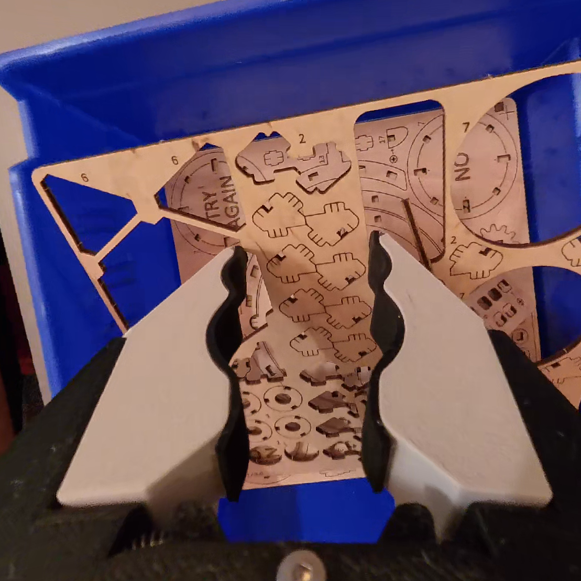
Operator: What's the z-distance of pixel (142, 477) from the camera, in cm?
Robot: Around 6.6 cm
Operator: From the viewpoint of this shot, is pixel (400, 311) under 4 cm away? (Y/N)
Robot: N
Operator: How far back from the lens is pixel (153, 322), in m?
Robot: Around 0.099 m
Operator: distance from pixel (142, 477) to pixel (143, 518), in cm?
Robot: Around 0.6 cm
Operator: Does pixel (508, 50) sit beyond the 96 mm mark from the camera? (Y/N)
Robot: Y
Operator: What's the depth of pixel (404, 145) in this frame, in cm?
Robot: Around 20.8 cm
